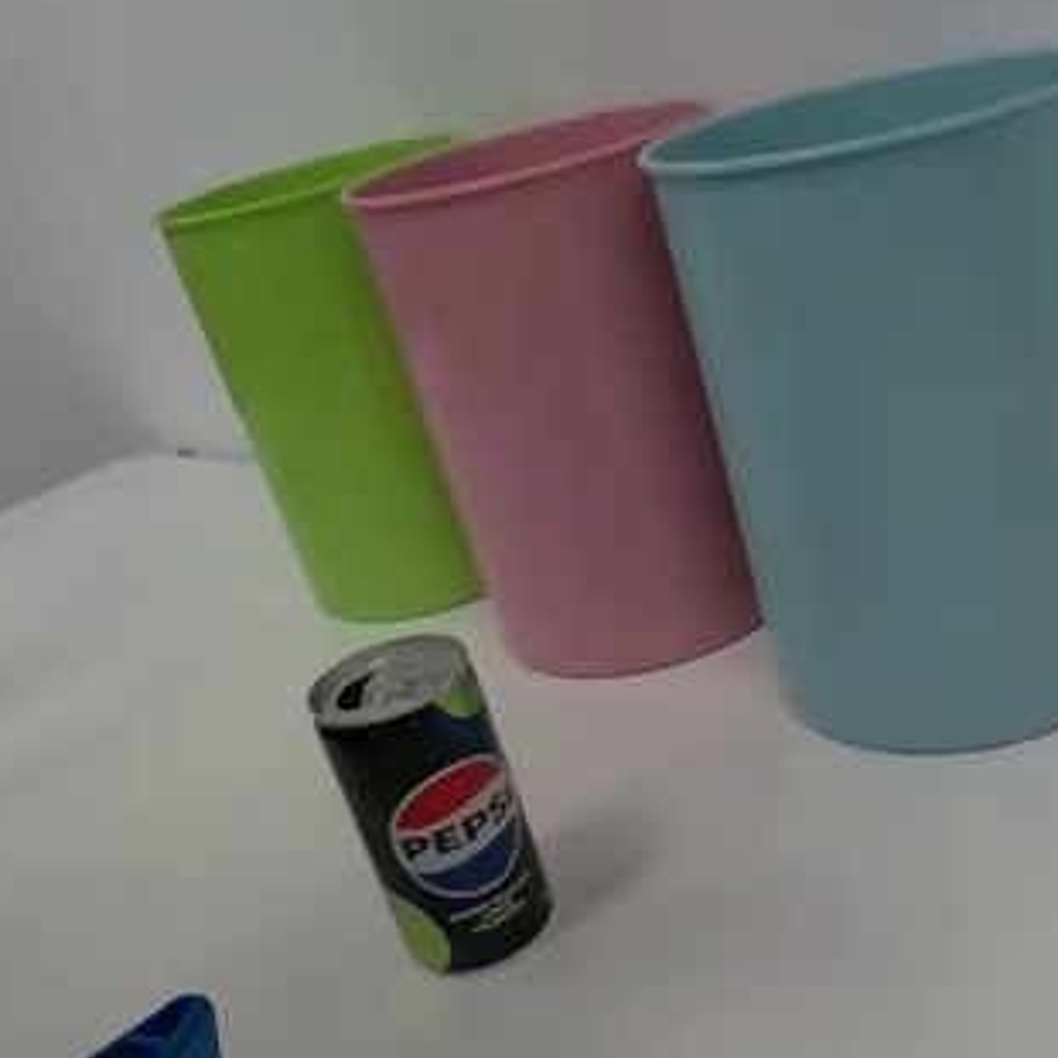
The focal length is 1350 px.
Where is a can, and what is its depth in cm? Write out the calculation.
Location: (414, 749)
Edge pixels: (377, 647), (487, 963)
Size in the image = sqrt((487 - 377)^2 + (963 - 647)^2) = 335 px
Actual size ≈ 11.0 cm
Distance = focal length * actual size / size in the image = 1350 * 11.0 / 335 = 44.3 cm
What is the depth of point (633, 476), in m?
0.560
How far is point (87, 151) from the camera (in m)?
0.956
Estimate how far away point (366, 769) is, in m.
0.406
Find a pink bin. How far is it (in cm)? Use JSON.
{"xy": [544, 325], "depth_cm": 52.7}
